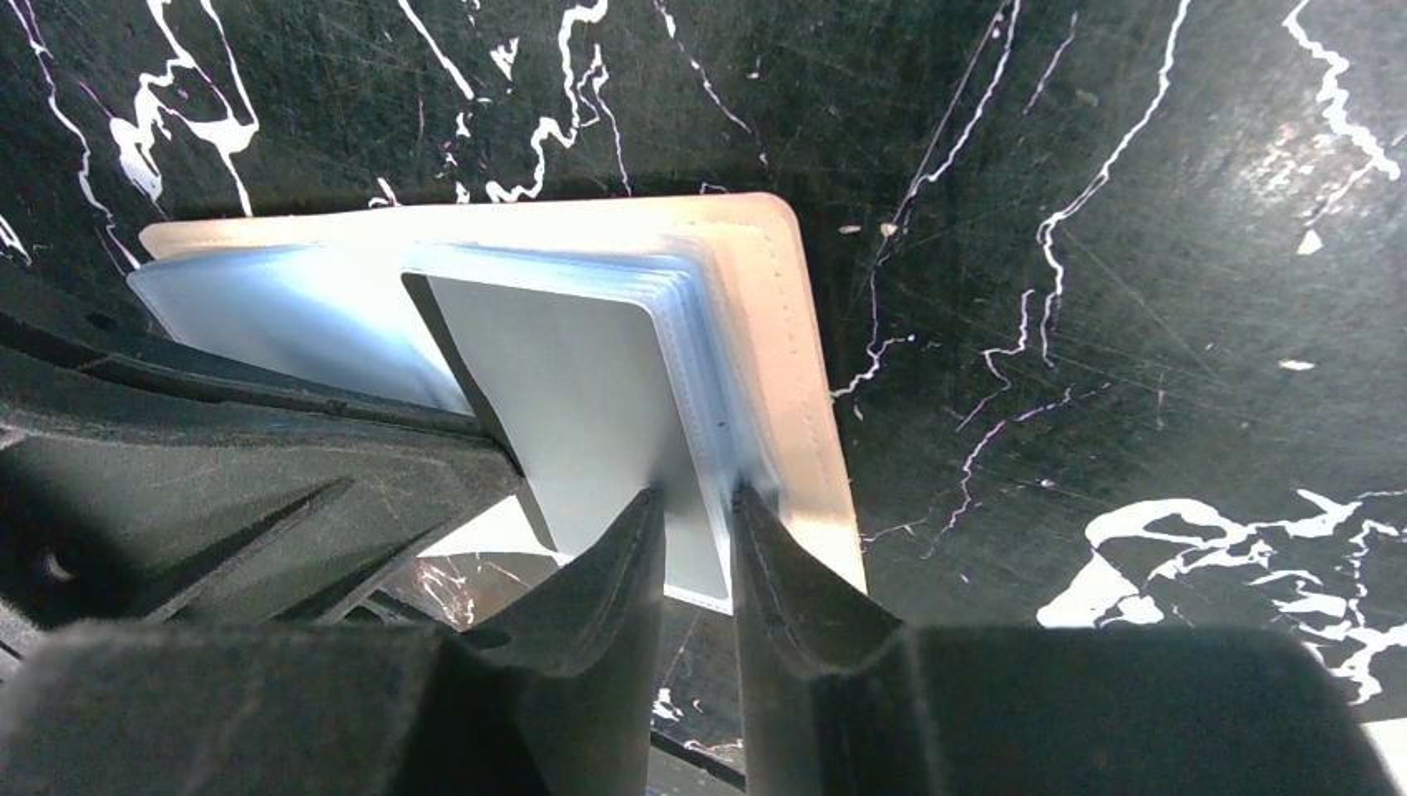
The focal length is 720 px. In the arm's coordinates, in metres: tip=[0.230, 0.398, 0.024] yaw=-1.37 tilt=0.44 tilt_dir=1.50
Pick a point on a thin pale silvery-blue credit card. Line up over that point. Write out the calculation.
Thin pale silvery-blue credit card: pixel (573, 398)
Where the gripper would land: (695, 497)
Error right in the image ≈ -0.024 m
Error up in the image ≈ 0.022 m
Image right, in the arm's axes = (cos(yaw), sin(yaw)) = (cos(-1.37), sin(-1.37)) = (0.199, -0.980)
Image up, in the arm's axes = (-sin(yaw), cos(yaw)) = (0.980, 0.199)
Move = error right * image right + error up * image up = -0.024 * (0.199, -0.980) + 0.022 * (0.980, 0.199) = (0.017, 0.028) m
New position = tip + move = (0.230, 0.398) + (0.017, 0.028) = (0.247, 0.426) m
Length of the move = sqrt(0.017^2 + 0.028^2) = 0.033 m
Lined up already (within 0.02 m)? 0.033 >= 0.02, so no
